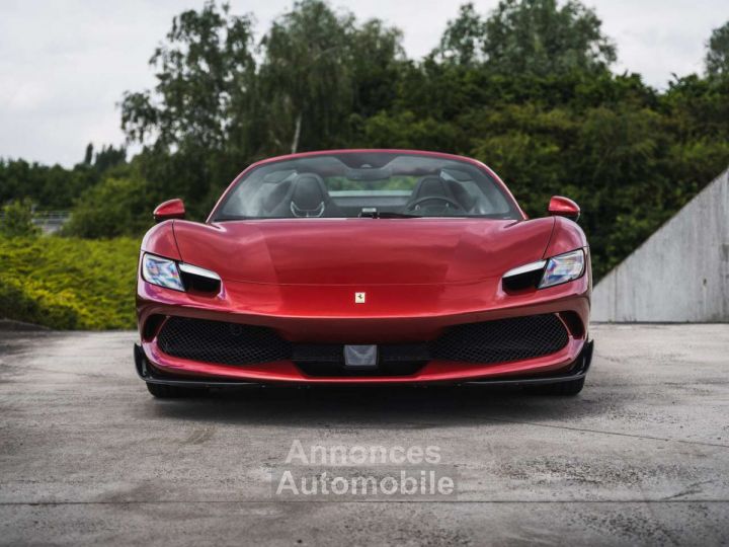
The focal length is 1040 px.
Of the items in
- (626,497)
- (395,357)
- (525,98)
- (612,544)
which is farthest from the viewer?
(525,98)

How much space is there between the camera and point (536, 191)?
35.4 meters

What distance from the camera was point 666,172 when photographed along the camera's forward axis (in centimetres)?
3409

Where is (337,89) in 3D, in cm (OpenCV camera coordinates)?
(-109, -750, 4238)

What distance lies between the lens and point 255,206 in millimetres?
5555

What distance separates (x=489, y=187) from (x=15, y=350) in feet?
12.6

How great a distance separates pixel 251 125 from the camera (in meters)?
41.3

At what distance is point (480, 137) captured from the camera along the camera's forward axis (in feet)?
134

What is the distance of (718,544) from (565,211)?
9.68 ft

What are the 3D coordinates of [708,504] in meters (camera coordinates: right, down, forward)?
(0.95, 0.64, 2.87)

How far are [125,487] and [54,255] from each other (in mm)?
15249

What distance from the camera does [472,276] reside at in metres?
4.41

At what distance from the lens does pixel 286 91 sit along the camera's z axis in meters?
41.4

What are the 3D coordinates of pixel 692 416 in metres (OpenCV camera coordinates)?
(1.37, 0.60, 4.36)

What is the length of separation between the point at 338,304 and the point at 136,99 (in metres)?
43.0

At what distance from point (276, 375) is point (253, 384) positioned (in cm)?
11

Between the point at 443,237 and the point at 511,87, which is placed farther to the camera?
the point at 511,87

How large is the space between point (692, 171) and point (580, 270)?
1217 inches

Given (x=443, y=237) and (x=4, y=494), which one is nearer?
(x=4, y=494)

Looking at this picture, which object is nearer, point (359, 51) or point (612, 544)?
point (612, 544)

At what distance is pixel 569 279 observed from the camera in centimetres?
456

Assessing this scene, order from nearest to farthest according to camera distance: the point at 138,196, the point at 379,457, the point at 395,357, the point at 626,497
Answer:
1. the point at 626,497
2. the point at 379,457
3. the point at 395,357
4. the point at 138,196

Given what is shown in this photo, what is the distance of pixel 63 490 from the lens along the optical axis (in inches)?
122
